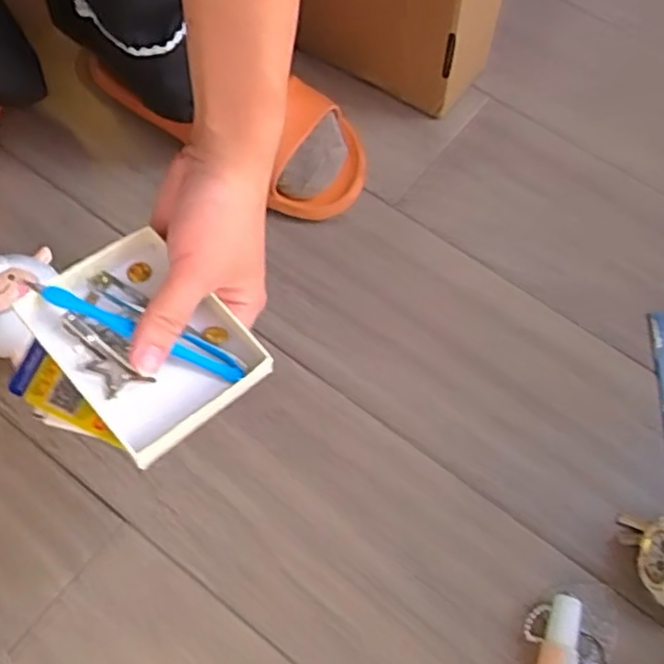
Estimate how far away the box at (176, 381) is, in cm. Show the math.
Opposite edges: (82, 258), (211, 418)
Actual size ≈ 9.3 cm
Apparent size = √((211 - 82)² + (418 - 258)²) = 206 px
Focal length ≈ 660 px
Depth = focal length × actual size / apparent size = 660 × 9.3 / 206 = 29.8 cm
